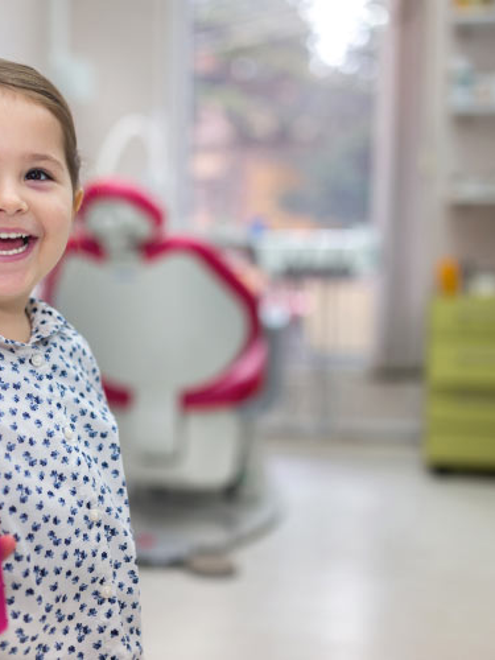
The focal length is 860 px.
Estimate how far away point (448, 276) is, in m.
3.66
